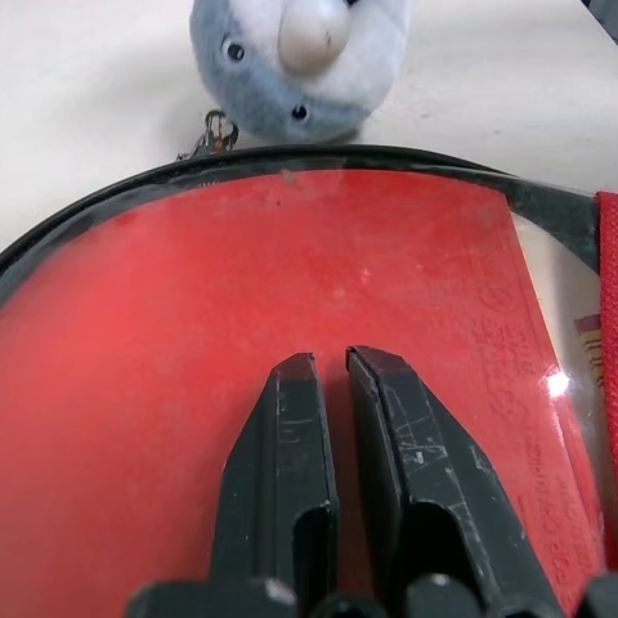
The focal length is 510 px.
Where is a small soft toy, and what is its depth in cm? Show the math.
Pixel: (296, 70)
Opposite edges: (200, 71), (397, 71)
Apparent size = 397 - 200 = 197 px
Actual size ~ 6.5 cm
Distance from the camera = focal length * actual size / apparent size = 510 * 6.5 / 197 = 16.8 cm
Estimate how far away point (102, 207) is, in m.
0.15
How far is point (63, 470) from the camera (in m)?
0.10
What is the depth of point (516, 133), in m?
0.19
